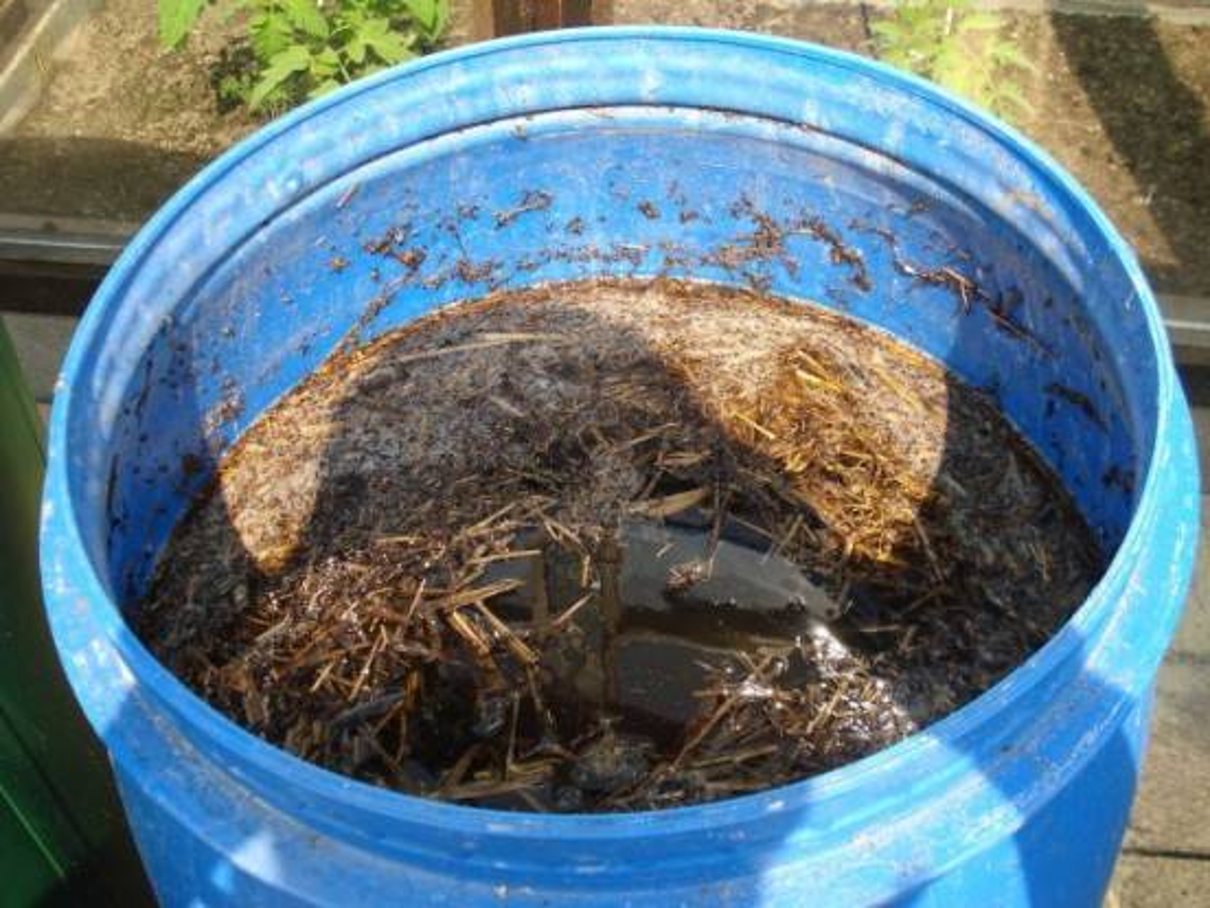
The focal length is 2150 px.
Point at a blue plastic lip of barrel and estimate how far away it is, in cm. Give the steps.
Position in the image: (658, 819)
Edge pixels: (44, 555), (1167, 433)
Size in pixels = √((1167 - 44)² + (555 - 433)²) = 1130 px
Physical size ≈ 54.0 cm
Depth = focal length · physical size / size in pixels = 2150 · 54.0 / 1130 = 102.7 cm
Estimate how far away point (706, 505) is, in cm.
145.6
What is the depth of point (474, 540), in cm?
143.6
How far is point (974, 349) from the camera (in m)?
1.428
